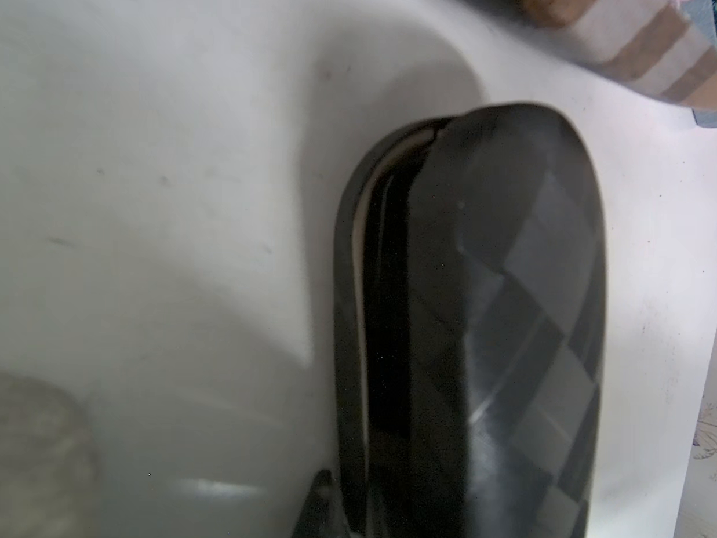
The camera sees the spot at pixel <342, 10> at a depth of 0.08 meters.
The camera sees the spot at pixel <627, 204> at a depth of 0.20 meters.
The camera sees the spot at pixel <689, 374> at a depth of 0.36 meters.
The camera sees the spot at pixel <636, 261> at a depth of 0.22 meters.
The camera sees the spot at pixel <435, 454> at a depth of 0.07 meters.
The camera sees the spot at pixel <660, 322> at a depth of 0.27 meters.
